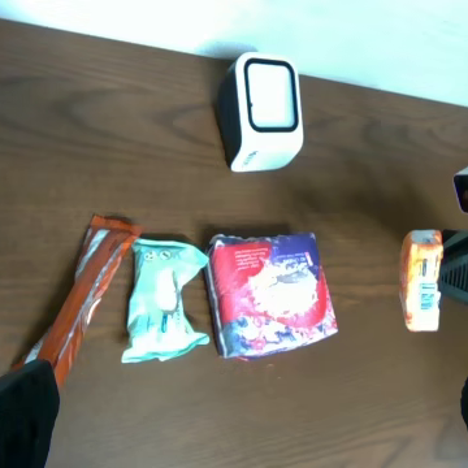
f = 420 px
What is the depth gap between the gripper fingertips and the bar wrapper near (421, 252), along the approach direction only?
0.22 m

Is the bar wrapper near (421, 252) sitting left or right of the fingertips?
right

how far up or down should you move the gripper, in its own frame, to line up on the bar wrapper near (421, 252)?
down: 0.09 m

